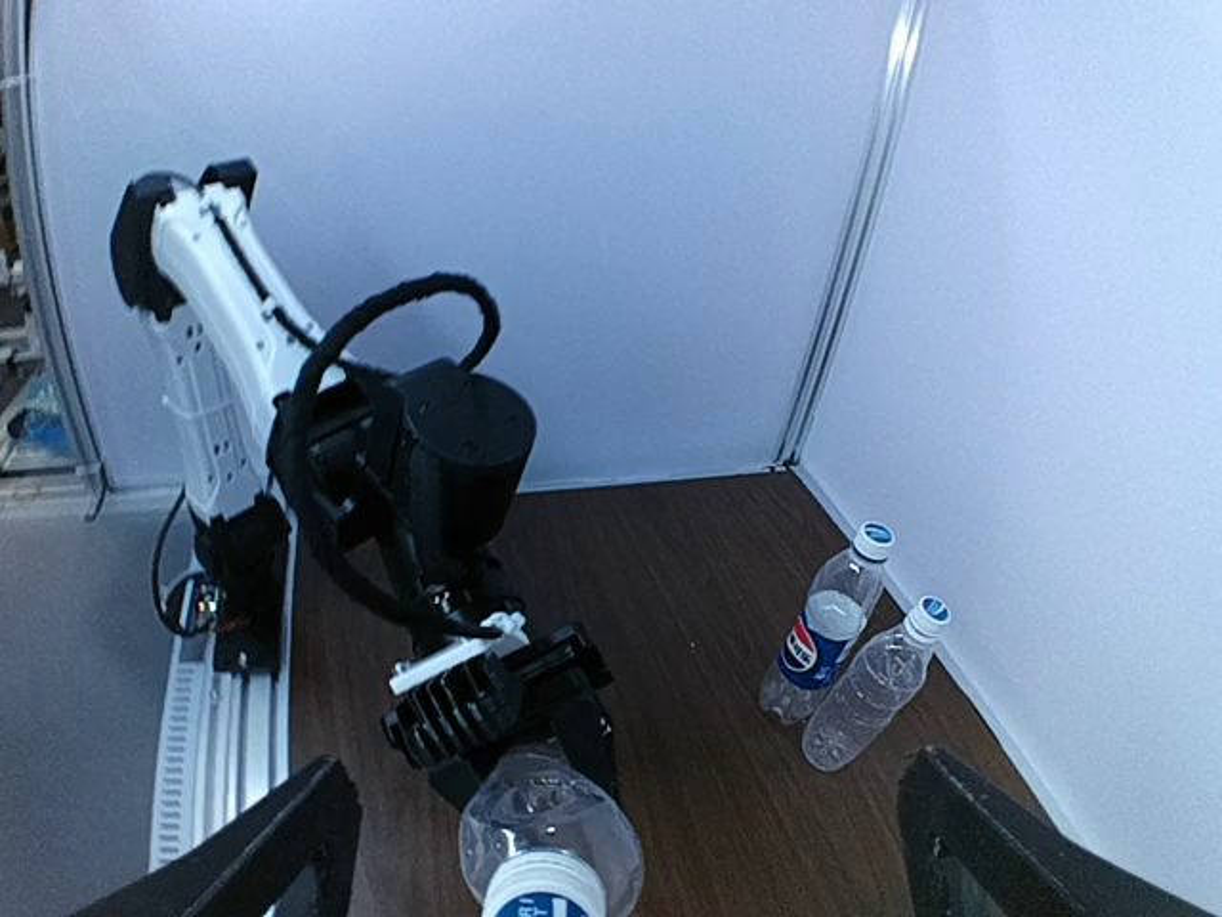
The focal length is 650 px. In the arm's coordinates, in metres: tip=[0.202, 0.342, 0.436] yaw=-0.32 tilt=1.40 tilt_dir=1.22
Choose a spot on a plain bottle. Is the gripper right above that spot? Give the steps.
Plain bottle: pixel (548, 845)
Where the gripper would land: (578, 910)
Gap right in the image ≈ -0.007 m
Gap up in the image ≈ 0.025 m
Image right, in the arm's axes = (cos(yaw), sin(yaw)) = (cos(-0.32), sin(-0.32)) = (0.949, -0.315)
Image up, in the arm's axes = (-sin(yaw), cos(yaw)) = (0.315, 0.949)
Move = gap right × image right + gap up × image up = -0.007 × (0.949, -0.315) + 0.025 × (0.315, 0.949) = (0.001, 0.026) m
New position = tip + move = (0.202, 0.342) + (0.001, 0.026) = (0.203, 0.368) m
Distance to move = √(0.001² + 0.026²) = 0.026 m
Lined up (within 0.02 m)? 0.026 ≥ 0.02, so no
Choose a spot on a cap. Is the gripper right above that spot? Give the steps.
Cap: pixel (548, 883)
Where the gripper would land: (578, 910)
Gap right in the image ≈ -0.008 m
Gap up in the image ≈ 0.007 m
Image right, in the arm's axes = (cos(yaw), sin(yaw)) = (cos(-0.32), sin(-0.32)) = (0.949, -0.315)
Image up, in the arm's axes = (-sin(yaw), cos(yaw)) = (0.315, 0.949)
Move = gap right × image right + gap up × image up = -0.008 × (0.949, -0.315) + 0.007 × (0.315, 0.949) = (-0.005, 0.009) m
New position = tip + move = (0.202, 0.342) + (-0.005, 0.009) = (0.197, 0.351) m
Distance to move = √((-0.005)² + 0.009²) = 0.010 m
Lined up (within 0.02 m)? 0.010 < 0.02, so yes
